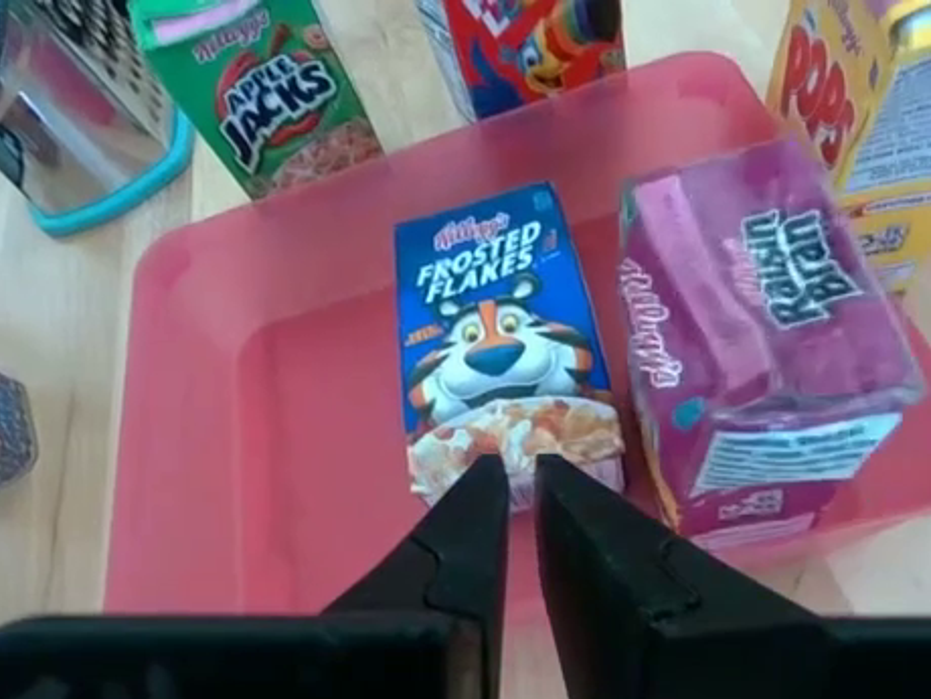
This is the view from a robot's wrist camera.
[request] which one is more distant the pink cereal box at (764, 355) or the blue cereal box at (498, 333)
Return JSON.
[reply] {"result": "blue cereal box"}
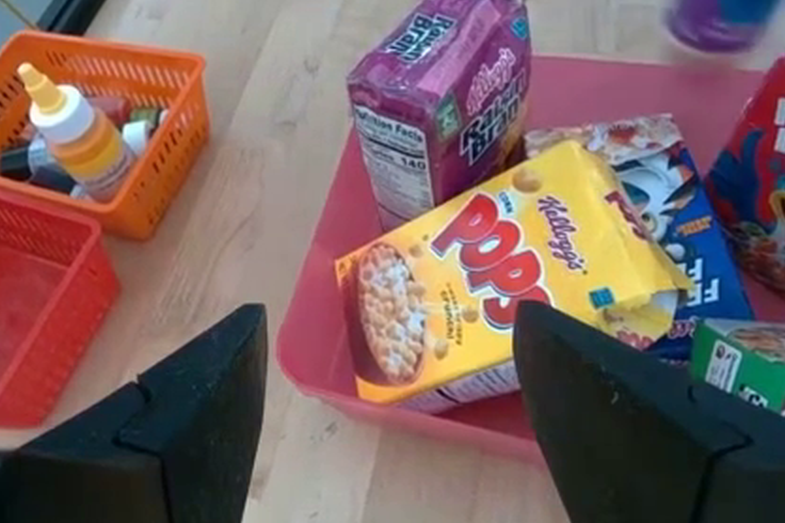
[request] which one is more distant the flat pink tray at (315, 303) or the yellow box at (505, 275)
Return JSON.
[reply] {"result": "flat pink tray"}
